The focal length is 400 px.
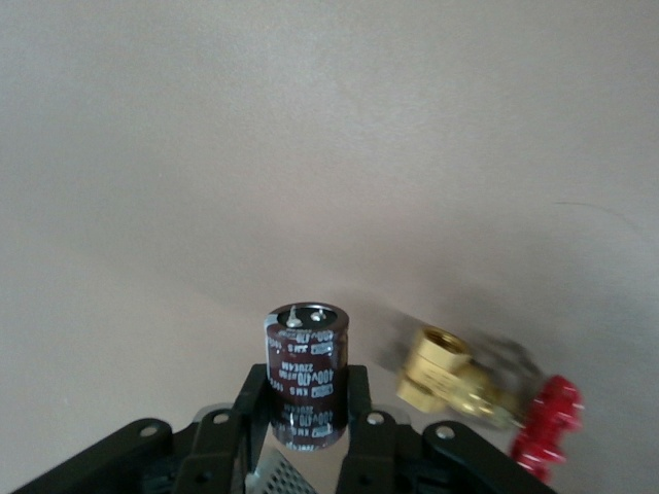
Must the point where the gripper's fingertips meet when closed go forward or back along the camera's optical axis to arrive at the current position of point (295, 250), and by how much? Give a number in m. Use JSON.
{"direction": "forward", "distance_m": 0.052}

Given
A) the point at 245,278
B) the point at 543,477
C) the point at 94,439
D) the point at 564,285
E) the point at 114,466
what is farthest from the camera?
the point at 94,439

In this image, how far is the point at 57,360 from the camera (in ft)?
0.888

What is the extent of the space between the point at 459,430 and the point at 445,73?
0.153 meters

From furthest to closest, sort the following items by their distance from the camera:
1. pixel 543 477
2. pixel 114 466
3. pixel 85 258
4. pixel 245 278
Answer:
pixel 85 258, pixel 245 278, pixel 543 477, pixel 114 466

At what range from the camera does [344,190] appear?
20.5 cm

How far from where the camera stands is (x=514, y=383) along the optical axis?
0.655 feet

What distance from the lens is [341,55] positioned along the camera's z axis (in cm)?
19.4

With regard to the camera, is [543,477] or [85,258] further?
[85,258]

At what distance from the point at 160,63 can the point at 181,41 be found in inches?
0.68

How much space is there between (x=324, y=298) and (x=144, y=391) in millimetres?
141

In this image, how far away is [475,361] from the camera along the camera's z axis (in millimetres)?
202

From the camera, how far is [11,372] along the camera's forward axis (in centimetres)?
28.2

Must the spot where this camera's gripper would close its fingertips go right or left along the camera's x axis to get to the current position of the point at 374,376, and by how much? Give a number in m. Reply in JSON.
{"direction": "right", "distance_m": 0.033}

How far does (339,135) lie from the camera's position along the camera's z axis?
0.659 feet

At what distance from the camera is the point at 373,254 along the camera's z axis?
20.6 cm

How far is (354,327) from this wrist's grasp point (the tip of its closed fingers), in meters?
0.059

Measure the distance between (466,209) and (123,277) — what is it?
0.675ft

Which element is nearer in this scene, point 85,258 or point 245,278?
point 245,278

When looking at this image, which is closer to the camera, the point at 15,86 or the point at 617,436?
the point at 617,436

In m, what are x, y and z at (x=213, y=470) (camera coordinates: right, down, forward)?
(-0.026, 0.049, 0.087)

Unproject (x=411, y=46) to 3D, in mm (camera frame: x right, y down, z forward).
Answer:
(37, -96, 186)

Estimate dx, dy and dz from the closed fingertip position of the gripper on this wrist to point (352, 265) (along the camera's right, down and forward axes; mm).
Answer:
(21, -55, 45)

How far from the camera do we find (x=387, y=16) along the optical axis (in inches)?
7.34

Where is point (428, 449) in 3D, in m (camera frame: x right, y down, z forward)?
(0.026, 0.054, 0.107)

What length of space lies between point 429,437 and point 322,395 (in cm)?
4.5

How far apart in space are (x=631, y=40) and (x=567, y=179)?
6.0 centimetres
